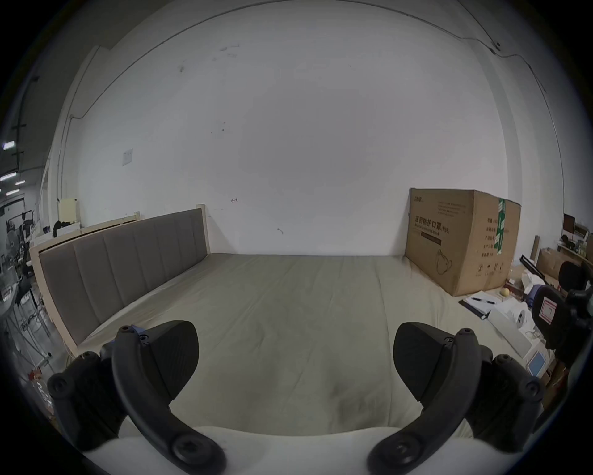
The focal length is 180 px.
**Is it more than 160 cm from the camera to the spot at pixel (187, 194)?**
no

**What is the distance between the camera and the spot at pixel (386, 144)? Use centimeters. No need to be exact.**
about 99 cm

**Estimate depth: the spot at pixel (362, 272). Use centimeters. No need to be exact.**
about 90 cm

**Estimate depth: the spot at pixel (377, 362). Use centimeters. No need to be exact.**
about 36 cm

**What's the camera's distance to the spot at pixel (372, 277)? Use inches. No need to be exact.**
about 33 in

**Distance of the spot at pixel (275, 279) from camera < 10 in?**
no

